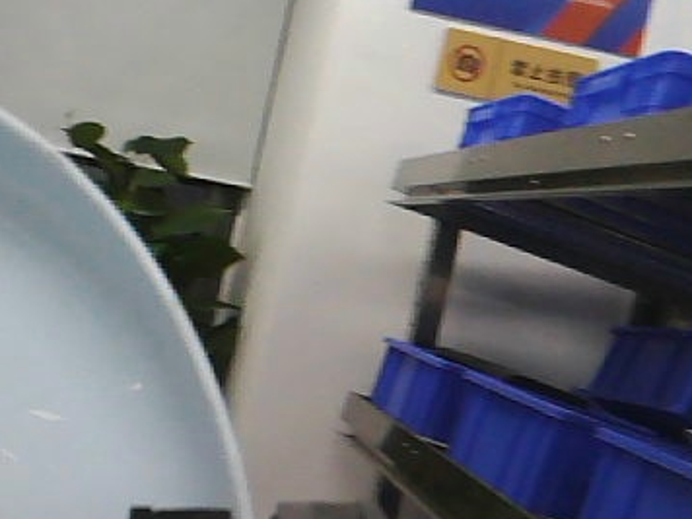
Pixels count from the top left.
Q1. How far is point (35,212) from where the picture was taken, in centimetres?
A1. 16.7 cm.

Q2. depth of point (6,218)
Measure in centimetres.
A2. 17.2 cm.

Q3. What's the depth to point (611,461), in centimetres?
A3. 128.2 cm.

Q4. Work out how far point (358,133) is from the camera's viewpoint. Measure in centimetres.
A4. 248.3 cm.

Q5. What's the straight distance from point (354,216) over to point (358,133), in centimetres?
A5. 21.2 cm.

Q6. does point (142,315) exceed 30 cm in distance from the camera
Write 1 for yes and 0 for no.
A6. 0

